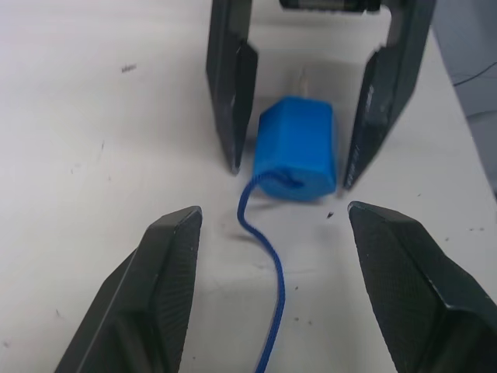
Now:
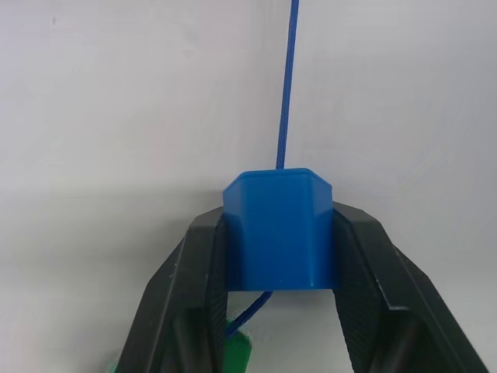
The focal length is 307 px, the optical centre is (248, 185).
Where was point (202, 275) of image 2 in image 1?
on the gripper
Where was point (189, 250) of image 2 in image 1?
on the gripper
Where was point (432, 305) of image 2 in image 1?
on the gripper
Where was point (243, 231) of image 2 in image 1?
moved
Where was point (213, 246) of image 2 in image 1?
on the gripper
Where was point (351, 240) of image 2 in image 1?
on the gripper
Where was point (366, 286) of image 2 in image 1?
on the gripper
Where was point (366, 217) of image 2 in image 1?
on the gripper
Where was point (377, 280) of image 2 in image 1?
on the gripper
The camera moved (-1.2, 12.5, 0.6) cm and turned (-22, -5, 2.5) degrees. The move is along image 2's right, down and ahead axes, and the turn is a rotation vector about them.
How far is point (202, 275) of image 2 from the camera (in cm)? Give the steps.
Same point in image 1: it moves with the camera, so can't triangulate
Depth by eye ≈ 6.3 cm
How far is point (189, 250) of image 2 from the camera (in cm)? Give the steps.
Same point in image 1: it moves with the camera, so can't triangulate
Depth by eye ≈ 6.9 cm
